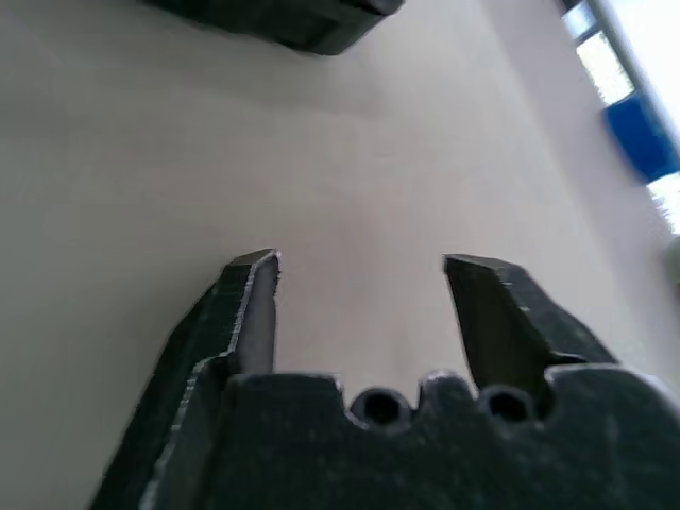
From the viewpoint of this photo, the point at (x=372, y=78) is 186 mm away.
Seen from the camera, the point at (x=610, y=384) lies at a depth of 61 mm.
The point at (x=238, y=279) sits 80 mm from the camera.
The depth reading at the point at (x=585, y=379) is 61 mm.
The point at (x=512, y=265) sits 86 mm from the camera.
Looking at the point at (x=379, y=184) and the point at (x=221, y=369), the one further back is the point at (x=379, y=184).
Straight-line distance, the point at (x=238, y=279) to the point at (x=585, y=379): 60 mm.
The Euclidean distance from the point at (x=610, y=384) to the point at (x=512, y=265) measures 31 mm.
